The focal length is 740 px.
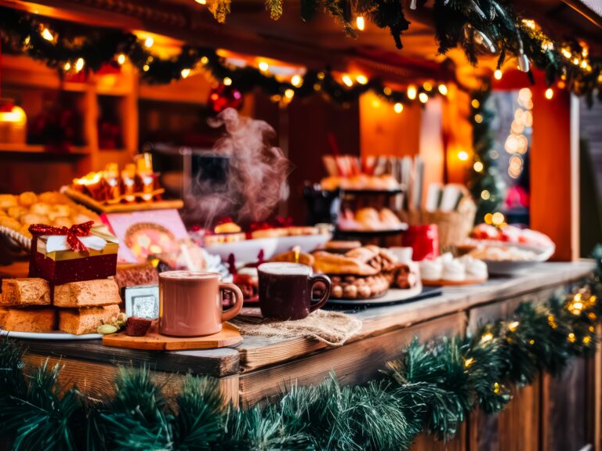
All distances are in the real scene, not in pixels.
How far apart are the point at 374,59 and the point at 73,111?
120 inches

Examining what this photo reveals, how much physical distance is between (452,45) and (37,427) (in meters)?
1.39

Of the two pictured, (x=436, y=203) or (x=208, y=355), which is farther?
(x=436, y=203)

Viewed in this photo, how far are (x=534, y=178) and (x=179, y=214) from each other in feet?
7.33

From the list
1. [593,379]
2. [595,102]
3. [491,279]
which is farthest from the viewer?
[595,102]

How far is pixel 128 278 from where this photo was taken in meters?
2.08

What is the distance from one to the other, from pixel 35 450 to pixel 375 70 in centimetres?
306

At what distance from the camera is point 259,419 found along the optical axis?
5.09ft

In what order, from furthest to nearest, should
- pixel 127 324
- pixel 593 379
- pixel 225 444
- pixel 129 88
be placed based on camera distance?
pixel 129 88 > pixel 593 379 > pixel 127 324 > pixel 225 444

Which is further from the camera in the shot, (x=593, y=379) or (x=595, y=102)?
(x=595, y=102)

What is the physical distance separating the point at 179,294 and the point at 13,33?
5.24 feet

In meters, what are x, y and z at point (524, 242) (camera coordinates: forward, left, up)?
(3.64, -1.09, -0.08)

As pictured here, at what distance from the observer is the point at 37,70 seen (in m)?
5.88

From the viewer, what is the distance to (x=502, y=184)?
16.3ft

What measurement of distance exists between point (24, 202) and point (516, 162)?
8.50m

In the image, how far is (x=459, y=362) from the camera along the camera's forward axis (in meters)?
2.28

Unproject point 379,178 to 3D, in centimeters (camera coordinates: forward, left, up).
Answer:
(363, -39, 23)

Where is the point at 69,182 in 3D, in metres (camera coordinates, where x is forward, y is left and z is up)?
(6.21, 1.96, 0.36)

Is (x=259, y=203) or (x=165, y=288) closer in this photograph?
(x=165, y=288)

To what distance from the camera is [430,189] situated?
3.91 metres

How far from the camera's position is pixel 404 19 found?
186cm

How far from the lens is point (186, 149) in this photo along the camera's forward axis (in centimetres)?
643

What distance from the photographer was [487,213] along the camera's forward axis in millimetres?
4799
